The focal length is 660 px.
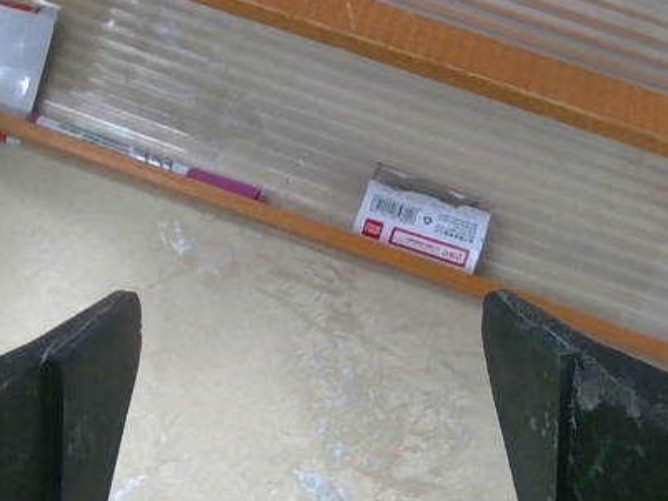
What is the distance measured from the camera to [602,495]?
0.090 metres

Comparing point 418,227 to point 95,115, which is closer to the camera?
point 418,227

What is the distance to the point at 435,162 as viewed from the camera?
386 mm

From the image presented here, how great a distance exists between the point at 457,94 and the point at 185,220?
179 mm

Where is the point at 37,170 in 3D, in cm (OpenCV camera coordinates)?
(-17.3, -4.7, 37.4)

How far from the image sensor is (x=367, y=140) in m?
0.387

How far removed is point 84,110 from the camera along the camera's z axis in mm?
383

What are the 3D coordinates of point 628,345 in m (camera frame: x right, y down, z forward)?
(0.151, 0.049, 0.339)

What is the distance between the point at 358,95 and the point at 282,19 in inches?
6.71

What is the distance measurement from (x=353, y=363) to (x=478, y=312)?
75 mm

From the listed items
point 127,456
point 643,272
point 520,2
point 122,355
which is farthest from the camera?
point 520,2

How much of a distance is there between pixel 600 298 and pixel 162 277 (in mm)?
246

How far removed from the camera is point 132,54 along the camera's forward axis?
393mm

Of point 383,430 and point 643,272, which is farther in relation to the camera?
point 643,272

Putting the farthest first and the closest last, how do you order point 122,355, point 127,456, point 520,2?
point 520,2, point 127,456, point 122,355

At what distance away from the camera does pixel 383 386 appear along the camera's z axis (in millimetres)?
355

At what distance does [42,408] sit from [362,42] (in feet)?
0.556

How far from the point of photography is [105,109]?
1.260 feet

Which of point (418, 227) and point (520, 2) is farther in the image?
point (520, 2)

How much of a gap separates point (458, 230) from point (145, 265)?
174mm

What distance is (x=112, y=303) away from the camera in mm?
135

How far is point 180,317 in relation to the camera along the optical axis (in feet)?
1.177

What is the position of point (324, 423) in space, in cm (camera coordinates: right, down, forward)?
(-0.5, 9.2, 34.9)
